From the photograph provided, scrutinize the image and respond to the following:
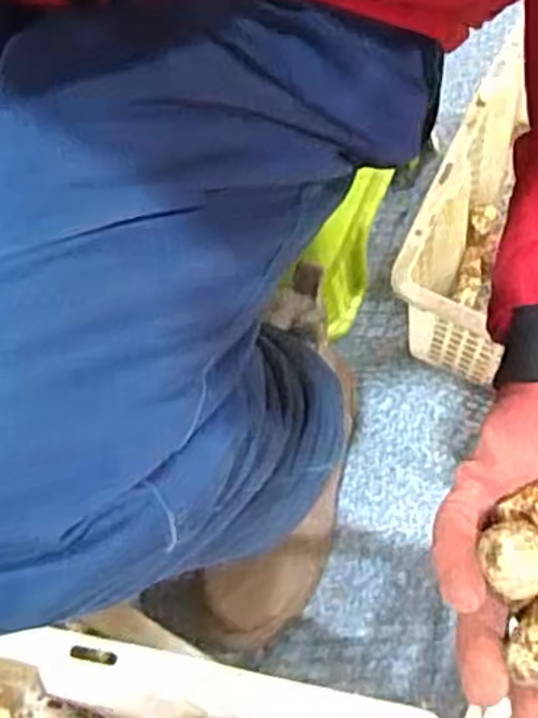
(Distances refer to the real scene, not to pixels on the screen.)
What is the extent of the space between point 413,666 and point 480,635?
39.9 centimetres

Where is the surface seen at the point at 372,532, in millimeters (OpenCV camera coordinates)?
(89, 146, 702)

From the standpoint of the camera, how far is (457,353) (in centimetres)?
69.4

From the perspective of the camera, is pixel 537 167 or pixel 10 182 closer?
pixel 10 182

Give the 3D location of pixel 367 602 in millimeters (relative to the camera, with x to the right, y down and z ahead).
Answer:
(82, 198, 683)

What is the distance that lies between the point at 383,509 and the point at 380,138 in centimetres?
43.3

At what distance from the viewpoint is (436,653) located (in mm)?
661

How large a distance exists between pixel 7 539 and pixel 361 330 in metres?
0.55

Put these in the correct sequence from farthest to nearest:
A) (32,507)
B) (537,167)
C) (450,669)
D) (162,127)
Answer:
(450,669) > (537,167) > (162,127) > (32,507)

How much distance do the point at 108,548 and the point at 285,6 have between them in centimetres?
21.6

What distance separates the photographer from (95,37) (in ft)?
1.02

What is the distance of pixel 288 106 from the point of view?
12.38 inches

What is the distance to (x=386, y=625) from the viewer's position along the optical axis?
675mm

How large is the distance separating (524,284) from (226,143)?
0.414 ft

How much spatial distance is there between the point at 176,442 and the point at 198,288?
55 mm

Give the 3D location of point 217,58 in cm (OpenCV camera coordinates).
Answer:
(-2.0, -11.7, 31.1)

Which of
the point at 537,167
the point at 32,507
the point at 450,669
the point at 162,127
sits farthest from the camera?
the point at 450,669

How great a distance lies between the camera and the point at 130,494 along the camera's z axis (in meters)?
0.28

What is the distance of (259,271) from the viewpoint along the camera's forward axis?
320 millimetres

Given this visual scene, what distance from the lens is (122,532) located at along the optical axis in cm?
27.8

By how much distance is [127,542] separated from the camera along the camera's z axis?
278 millimetres

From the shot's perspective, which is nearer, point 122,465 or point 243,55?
point 122,465

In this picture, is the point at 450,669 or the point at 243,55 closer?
the point at 243,55
